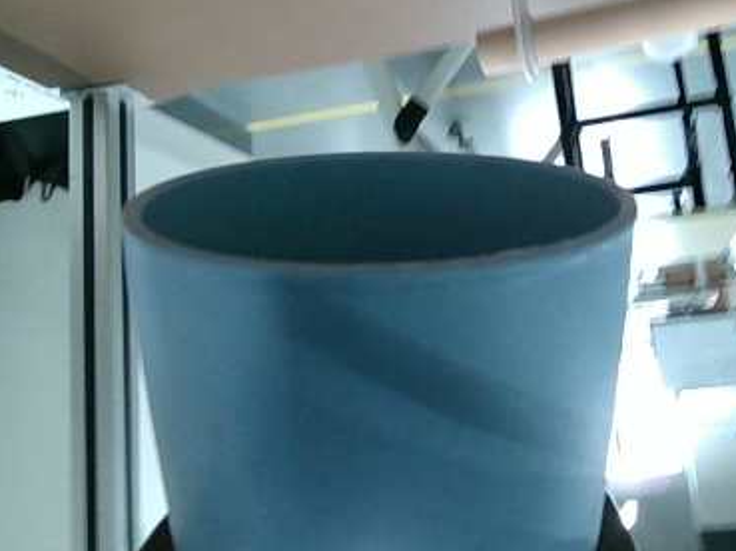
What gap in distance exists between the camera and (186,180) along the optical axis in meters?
0.130

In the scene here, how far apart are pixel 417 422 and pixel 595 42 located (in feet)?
0.512

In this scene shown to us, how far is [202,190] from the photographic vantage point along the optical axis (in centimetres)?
13.3

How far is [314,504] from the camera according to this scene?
101 millimetres

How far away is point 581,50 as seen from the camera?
0.215m

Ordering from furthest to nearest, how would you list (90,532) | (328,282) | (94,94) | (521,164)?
(94,94) > (90,532) > (521,164) > (328,282)

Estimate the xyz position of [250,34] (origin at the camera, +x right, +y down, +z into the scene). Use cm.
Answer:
(-8.7, -17.9, 57.7)

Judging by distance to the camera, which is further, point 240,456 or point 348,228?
point 348,228

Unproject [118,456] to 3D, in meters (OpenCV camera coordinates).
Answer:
(-0.189, 0.137, 0.624)

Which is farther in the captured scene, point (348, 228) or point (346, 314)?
point (348, 228)

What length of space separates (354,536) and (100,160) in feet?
2.027

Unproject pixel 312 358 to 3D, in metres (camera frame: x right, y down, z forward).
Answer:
(-0.006, 0.010, 0.093)

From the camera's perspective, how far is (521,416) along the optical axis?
0.098m

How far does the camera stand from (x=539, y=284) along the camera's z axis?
9.2 cm

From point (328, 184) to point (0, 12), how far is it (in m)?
0.475

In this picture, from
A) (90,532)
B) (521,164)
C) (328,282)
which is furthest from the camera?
(90,532)

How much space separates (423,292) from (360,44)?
0.544m

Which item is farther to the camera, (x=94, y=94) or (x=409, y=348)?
(x=94, y=94)

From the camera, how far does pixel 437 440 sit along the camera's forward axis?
0.096 metres

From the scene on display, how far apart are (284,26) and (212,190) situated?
462 mm

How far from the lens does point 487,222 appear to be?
0.484ft

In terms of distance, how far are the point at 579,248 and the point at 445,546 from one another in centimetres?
4.2

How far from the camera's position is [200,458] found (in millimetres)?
107
